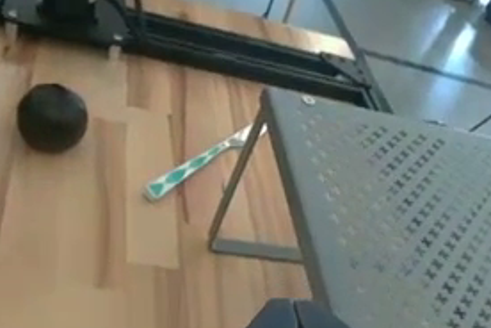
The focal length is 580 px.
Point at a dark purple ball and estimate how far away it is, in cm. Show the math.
Location: (50, 106)
Edge pixels: (18, 118), (88, 118)
Apparent size = 88 - 18 = 70 px
True size ≈ 5.5 cm
Distance from the camera = focal length · true size / apparent size = 580 · 5.5 / 70 = 45.6 cm
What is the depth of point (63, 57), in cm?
59.7
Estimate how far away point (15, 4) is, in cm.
59.0
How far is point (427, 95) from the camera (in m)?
2.892
